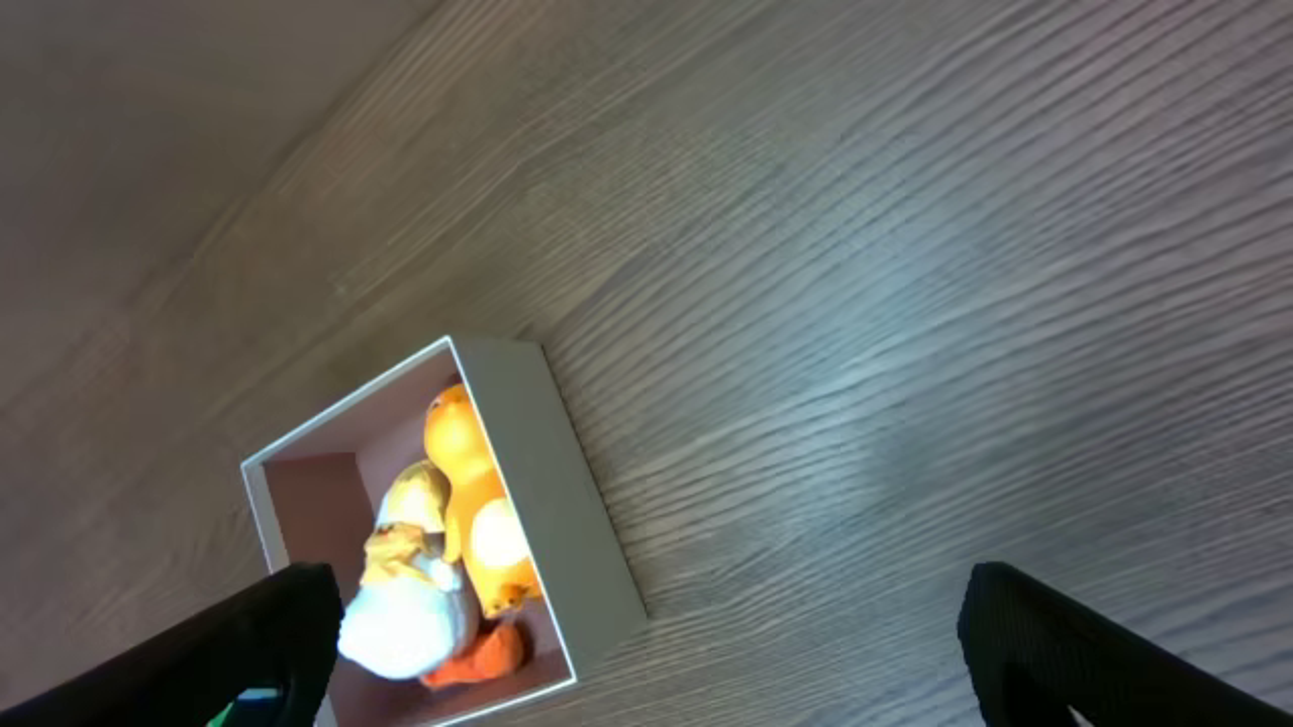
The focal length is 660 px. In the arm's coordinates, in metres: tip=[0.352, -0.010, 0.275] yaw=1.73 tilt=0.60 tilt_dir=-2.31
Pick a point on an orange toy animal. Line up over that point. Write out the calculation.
Orange toy animal: pixel (481, 526)
Where the gripper would land: (848, 439)
Error right in the image ≈ -0.191 m
Error up in the image ≈ -0.052 m
Image right, in the arm's axes = (cos(yaw), sin(yaw)) = (cos(1.73), sin(1.73)) = (-0.159, 0.987)
Image up, in the arm's axes = (-sin(yaw), cos(yaw)) = (-0.987, -0.159)
Move = error right × image right + error up × image up = -0.191 × (-0.159, 0.987) + (-0.052) × (-0.987, -0.159) = (0.082, -0.180) m
Goal = tip + move = (0.352, -0.010) + (0.082, -0.180) = (0.434, -0.190) m
Distance to move = √(0.082² + (-0.180)²) = 0.198 m
Lined up before the move (within 0.02 m)? 0.198 ≥ 0.02, so no
